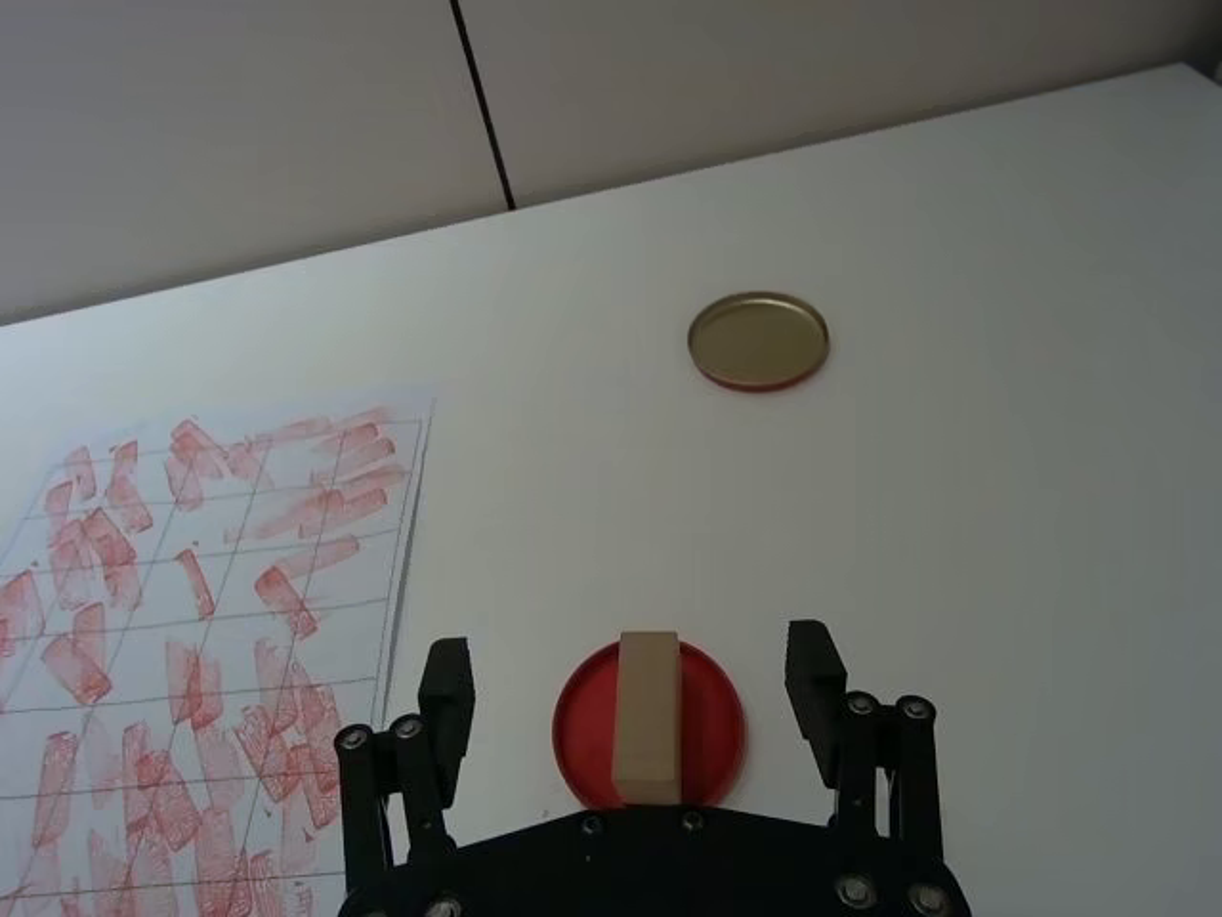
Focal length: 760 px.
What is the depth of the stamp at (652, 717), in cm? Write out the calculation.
True size ≈ 1.9 cm
Edges: (617, 717), (680, 717)
Size in pixels = 680 - 617 = 63 px
Depth = focal length · true size / size in pixels = 760 · 1.9 / 63 = 22.9 cm
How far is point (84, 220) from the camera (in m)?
0.431
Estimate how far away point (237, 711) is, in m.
0.287
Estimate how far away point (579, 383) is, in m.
0.370
